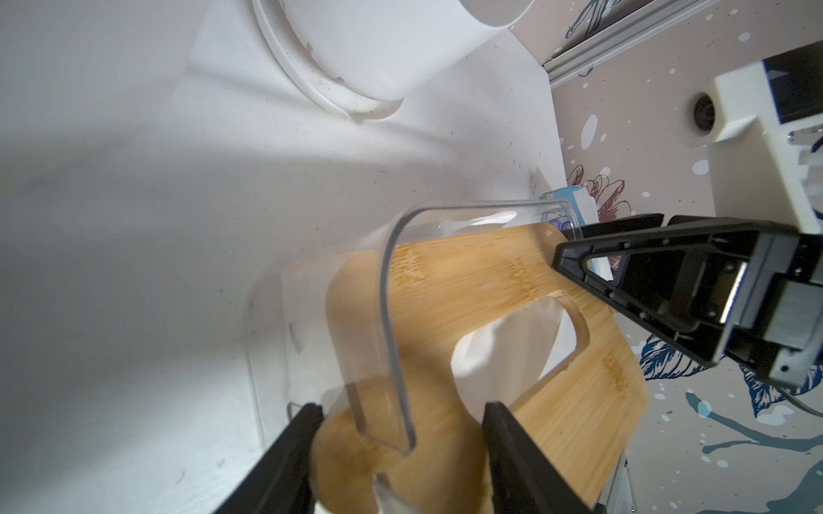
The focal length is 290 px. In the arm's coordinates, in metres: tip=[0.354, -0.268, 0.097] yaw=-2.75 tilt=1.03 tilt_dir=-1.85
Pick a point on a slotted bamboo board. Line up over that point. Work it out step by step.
Slotted bamboo board: pixel (468, 275)
Where the gripper would land: (406, 414)
Error right in the picture ~ 0.027 m
Error up in the picture ~ 0.046 m
Picture right, in the arm's axes = (cos(yaw), sin(yaw)) = (cos(-2.75), sin(-2.75)) = (-0.924, -0.382)
Picture up, in the arm's axes = (-sin(yaw), cos(yaw)) = (0.382, -0.924)
Move = error right * picture right + error up * picture up = 0.027 * (-0.924, -0.382) + 0.046 * (0.382, -0.924) = (-0.007, -0.053) m
Goal = tip + move = (0.354, -0.268) + (-0.007, -0.053) = (0.347, -0.321) m
Distance to move = sqrt((-0.007)**2 + (-0.053)**2) = 0.053 m
Lined up before moving (within 0.02 m)? 0.053 >= 0.02, so no
